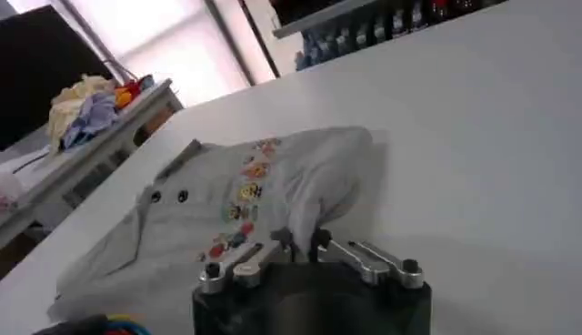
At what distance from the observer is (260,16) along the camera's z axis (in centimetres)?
189.3

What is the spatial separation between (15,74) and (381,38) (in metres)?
1.317

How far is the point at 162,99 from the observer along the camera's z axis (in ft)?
3.846

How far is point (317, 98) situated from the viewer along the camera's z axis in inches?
16.29

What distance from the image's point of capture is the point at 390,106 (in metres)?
0.317

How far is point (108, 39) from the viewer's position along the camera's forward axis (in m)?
2.432

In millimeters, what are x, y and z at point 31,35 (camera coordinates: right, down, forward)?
(-964, -505, 1095)

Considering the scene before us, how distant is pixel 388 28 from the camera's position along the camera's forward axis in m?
1.158

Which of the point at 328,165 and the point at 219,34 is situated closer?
the point at 328,165

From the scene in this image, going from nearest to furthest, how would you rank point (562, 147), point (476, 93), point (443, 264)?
point (443, 264) < point (562, 147) < point (476, 93)

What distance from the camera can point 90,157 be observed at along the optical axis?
0.922 m

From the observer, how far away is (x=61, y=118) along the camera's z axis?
99.2cm

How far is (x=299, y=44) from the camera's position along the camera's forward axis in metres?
1.934

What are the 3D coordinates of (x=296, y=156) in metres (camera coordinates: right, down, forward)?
(0.001, -0.016, 0.276)

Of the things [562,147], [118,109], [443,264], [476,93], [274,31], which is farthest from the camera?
[274,31]

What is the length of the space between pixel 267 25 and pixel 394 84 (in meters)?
1.791

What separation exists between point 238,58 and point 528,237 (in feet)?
7.179

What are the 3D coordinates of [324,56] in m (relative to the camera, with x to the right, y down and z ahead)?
(0.126, -0.492, 1.273)

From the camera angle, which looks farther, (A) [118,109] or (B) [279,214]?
(A) [118,109]

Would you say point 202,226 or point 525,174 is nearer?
point 525,174

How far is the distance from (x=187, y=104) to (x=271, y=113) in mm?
2433

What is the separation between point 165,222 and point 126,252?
44 mm

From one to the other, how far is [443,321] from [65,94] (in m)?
1.299
